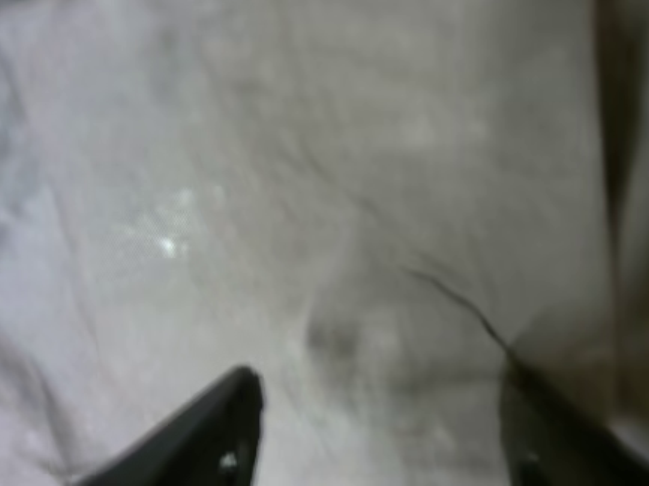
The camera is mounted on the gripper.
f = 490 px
To line up with the grey cloth at x=309, y=132, the gripper must shift left.
Per the wrist feed, pointing the jaws at the grey cloth at x=309, y=132 needs a move up.
The gripper's remaining advance to be level with the grey cloth at x=309, y=132 is 4 cm.
